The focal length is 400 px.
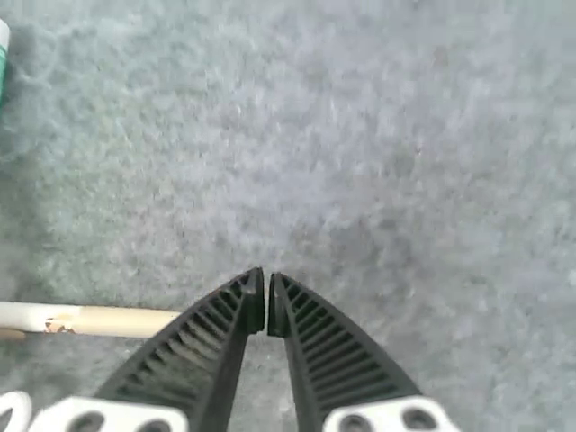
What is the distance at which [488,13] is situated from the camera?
24.2 centimetres

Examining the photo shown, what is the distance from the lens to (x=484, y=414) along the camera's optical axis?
178 millimetres

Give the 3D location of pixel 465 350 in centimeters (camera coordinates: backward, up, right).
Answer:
(-18.5, -6.1, 7.7)

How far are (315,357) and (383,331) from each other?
96 mm

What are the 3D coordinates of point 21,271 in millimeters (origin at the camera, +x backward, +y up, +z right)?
(-173, -23, -117)

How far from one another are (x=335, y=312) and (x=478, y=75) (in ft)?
0.598

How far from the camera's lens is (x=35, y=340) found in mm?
166

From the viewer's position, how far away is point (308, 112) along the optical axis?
8.27 inches

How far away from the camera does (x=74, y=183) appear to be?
0.186 meters

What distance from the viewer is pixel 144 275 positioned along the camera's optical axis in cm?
17.8

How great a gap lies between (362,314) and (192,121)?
0.124m

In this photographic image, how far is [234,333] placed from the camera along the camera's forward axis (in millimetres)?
107

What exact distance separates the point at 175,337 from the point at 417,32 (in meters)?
0.211

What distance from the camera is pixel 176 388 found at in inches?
3.28

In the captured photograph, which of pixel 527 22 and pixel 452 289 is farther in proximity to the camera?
pixel 527 22

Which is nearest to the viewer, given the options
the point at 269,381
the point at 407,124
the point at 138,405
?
the point at 138,405

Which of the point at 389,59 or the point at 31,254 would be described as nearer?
the point at 31,254

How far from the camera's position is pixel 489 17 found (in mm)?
242

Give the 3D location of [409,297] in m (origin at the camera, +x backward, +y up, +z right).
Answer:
(-0.189, -0.038, 0.053)

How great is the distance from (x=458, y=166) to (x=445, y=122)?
0.025m

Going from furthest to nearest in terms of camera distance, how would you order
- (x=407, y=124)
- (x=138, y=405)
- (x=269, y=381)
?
1. (x=407, y=124)
2. (x=269, y=381)
3. (x=138, y=405)

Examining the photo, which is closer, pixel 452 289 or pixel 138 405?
pixel 138 405

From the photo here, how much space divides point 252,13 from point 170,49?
49 millimetres
